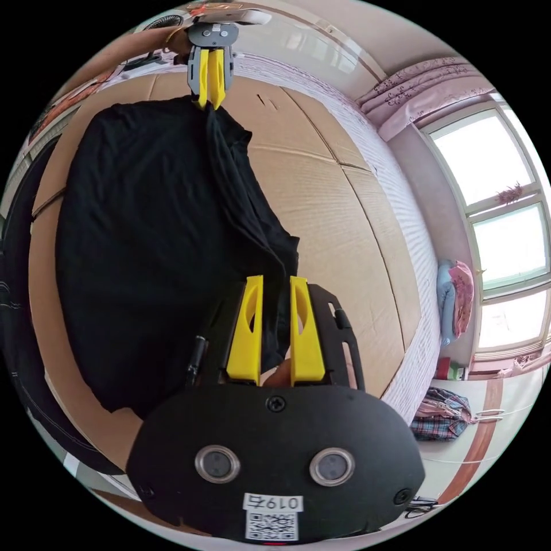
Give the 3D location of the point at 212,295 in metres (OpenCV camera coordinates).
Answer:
(-0.090, 0.022, 0.215)

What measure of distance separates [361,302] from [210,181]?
0.460 metres

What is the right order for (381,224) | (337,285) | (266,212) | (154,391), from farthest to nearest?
1. (381,224)
2. (337,285)
3. (266,212)
4. (154,391)

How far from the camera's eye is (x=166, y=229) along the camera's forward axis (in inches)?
8.01

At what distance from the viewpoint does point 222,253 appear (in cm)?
24.1

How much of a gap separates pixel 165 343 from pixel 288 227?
1.001ft

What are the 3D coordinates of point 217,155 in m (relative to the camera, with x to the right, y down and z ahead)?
(-0.119, -0.251, 0.255)

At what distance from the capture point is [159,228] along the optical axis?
0.198 metres

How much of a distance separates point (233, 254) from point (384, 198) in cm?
83.5

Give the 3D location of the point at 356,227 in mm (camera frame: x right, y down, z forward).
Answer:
(256, -169, 464)

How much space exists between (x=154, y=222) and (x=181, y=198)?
62 millimetres

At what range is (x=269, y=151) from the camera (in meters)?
0.346

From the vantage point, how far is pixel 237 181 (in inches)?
10.56

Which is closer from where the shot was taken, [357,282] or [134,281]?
[134,281]

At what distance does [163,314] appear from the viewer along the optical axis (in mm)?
183

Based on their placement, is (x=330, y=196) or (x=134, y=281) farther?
(x=330, y=196)

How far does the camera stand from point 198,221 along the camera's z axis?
0.753 ft

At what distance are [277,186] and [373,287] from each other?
0.406 meters

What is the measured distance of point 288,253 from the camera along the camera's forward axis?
29.0 cm

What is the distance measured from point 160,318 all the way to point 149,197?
19.0cm

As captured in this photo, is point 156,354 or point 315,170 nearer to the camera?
point 156,354

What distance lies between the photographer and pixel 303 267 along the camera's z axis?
1.085 ft

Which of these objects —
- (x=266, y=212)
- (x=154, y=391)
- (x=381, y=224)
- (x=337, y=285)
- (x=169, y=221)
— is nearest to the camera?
(x=154, y=391)
